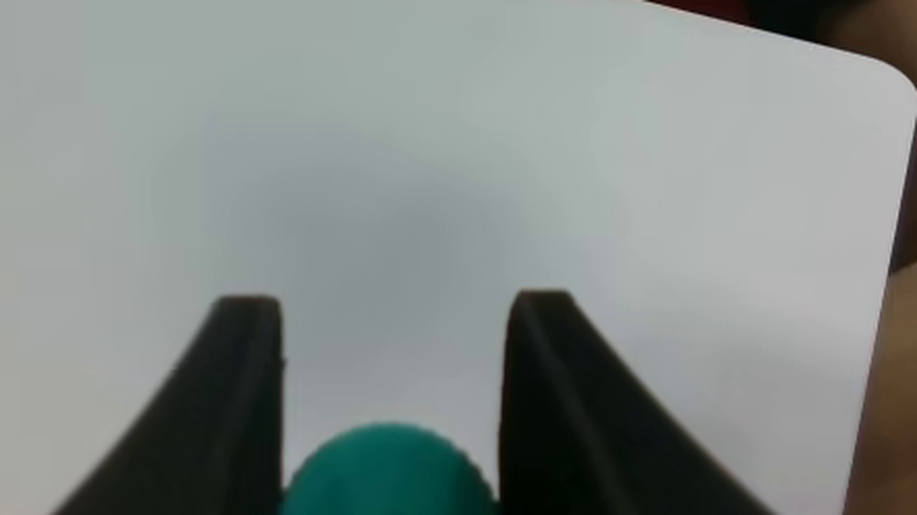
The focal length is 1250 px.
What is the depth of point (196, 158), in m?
0.61
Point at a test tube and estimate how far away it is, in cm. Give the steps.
Location: (386, 505)
Edges: (285, 496), (492, 496)
Apparent size = 492 - 285 = 207 px
Physical size ~ 1.9 cm
Depth = focal length * physical size / apparent size = 1250 * 1.9 / 207 = 11.5 cm
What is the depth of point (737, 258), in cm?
56.3
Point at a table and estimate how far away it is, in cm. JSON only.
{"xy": [312, 136], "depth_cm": 62.3}
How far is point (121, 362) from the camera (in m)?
0.52
